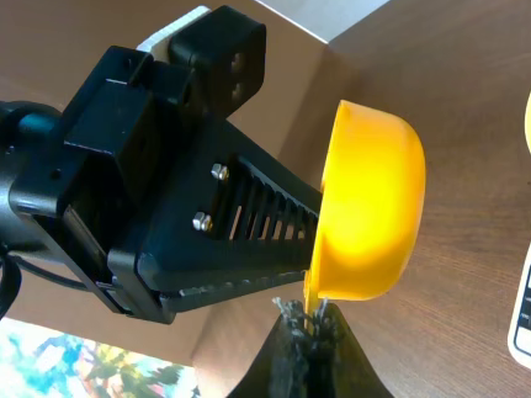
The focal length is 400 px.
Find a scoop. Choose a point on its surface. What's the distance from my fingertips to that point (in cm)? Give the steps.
Where the fingertips would meet: pixel (316, 322), depth: about 9.5 cm
Scoop: pixel (370, 201), depth: about 10.4 cm
Forward = object depth - fingertip depth = 10.4 - 9.5 = 0.9 cm
Right of the fingertips: about 1.4 cm
Down from the fingertips: about -2.8 cm
Straight-line distance = sqrt(forward^2 + right^2 + down^2) = sqrt(0.9^2 + 1.4^2 + (-2.8)^2) = 3.3 cm
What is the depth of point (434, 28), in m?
0.548
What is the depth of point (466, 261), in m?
0.327
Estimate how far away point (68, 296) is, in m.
0.780
